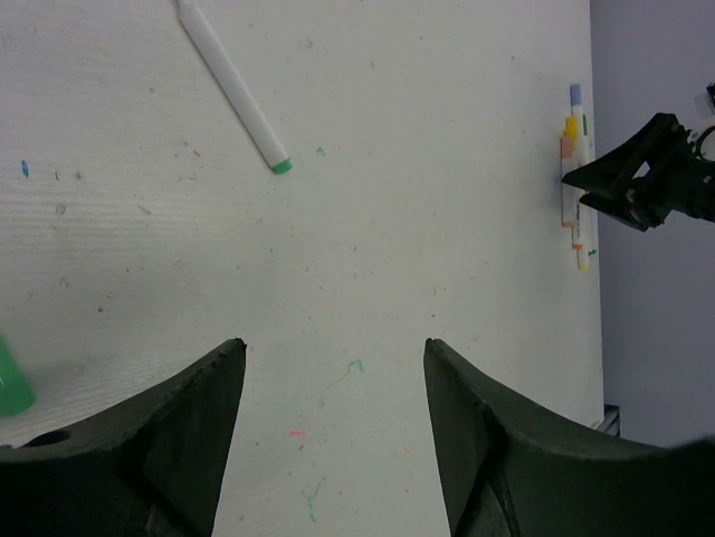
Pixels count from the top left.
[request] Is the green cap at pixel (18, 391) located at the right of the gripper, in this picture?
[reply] No
